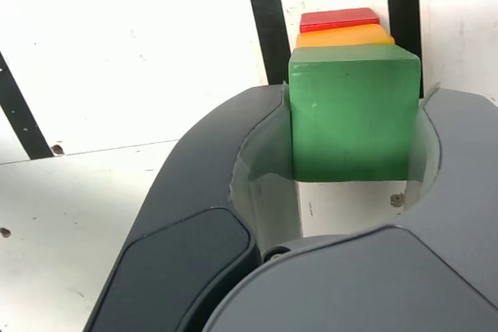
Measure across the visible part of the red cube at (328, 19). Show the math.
Actual size ≈ 4.2 cm
Endpoints: (299, 23), (375, 13)
Size in pixels = √((375 − 299)² + (23 − 13)²) = 77 px
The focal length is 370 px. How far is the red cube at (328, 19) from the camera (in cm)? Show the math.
Distance from the camera = focal length × actual size ÷ size in pixels = 370 × 4.2 ÷ 77 = 20.2 cm
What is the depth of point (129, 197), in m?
0.286
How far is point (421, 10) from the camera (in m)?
0.218
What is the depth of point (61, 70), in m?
0.246
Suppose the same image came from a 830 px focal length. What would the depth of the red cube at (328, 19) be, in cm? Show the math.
Distance from the camera = focal length × actual size ÷ size in pixels = 830 × 4.2 ÷ 77 = 45.3 cm
